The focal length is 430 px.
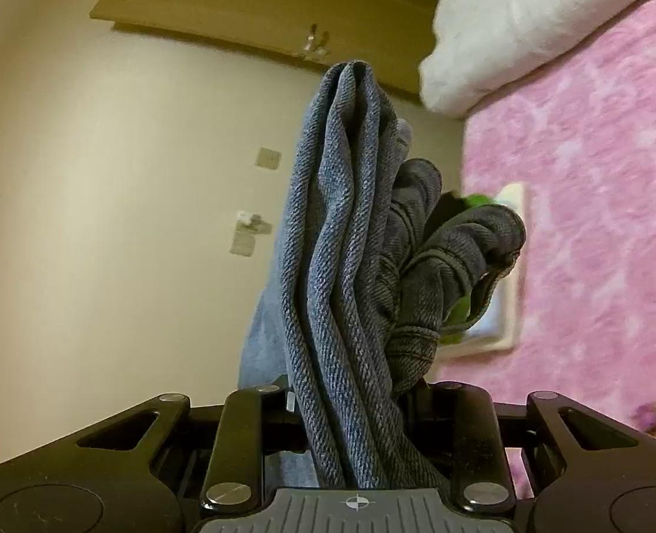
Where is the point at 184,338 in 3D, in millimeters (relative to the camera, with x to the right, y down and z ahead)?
(-566, 282, 1645)

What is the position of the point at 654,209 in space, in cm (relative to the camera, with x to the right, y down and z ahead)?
(45.4, -7.9, 48.2)

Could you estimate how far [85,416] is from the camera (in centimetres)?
148.8

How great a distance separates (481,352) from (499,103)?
59.1cm

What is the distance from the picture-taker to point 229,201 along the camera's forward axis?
1793mm

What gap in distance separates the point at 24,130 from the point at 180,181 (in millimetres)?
860

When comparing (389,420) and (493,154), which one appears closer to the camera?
(389,420)

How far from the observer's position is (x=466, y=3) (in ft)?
3.26

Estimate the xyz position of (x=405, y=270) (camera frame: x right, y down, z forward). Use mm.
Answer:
(18, 1, 100)

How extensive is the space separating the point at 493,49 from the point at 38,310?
1.82 m

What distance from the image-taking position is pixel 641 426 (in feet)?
1.37

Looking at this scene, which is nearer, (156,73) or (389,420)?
(389,420)

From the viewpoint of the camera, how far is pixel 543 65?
0.79 meters

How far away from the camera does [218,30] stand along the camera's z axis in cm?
178.0

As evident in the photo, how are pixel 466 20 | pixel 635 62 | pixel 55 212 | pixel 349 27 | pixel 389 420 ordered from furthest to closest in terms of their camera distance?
1. pixel 349 27
2. pixel 55 212
3. pixel 466 20
4. pixel 635 62
5. pixel 389 420

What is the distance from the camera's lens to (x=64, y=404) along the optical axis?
4.834 ft

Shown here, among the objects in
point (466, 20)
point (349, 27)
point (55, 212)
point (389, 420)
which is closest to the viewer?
point (389, 420)

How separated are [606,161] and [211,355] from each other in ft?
4.91

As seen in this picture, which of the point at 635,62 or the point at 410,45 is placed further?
the point at 410,45

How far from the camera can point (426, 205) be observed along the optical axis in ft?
0.34

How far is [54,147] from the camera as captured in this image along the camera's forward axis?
1.64m

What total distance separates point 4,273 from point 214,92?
1.25m

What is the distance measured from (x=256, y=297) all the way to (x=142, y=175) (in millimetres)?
717
